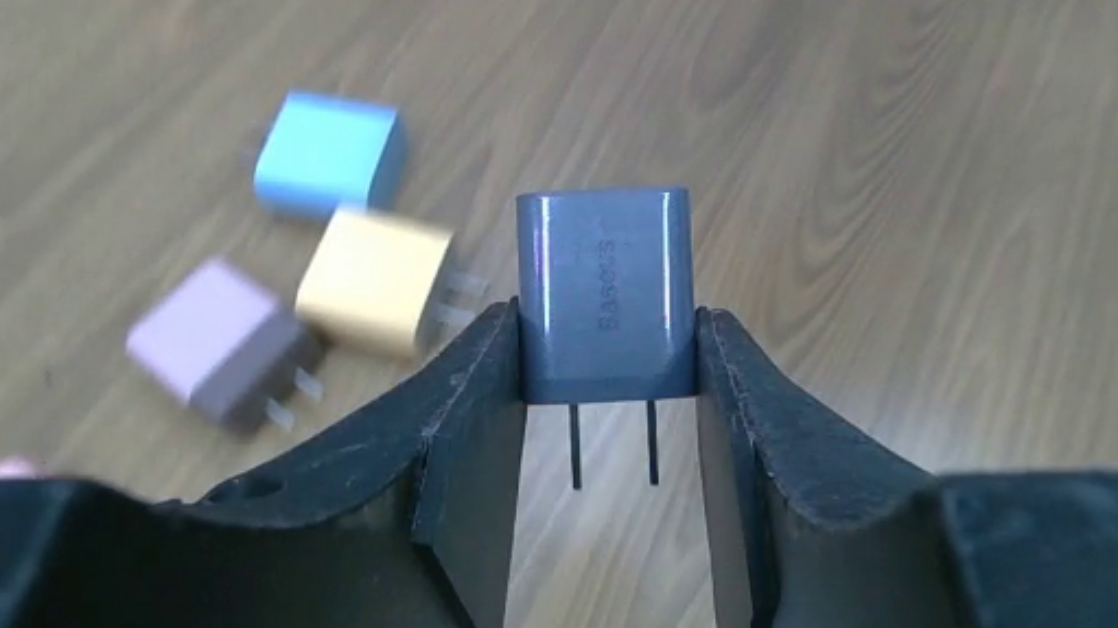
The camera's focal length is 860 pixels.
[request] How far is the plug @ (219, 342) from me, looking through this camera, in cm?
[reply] approx. 27.1 centimetres
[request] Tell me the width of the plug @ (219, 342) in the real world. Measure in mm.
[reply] approx. 49 millimetres
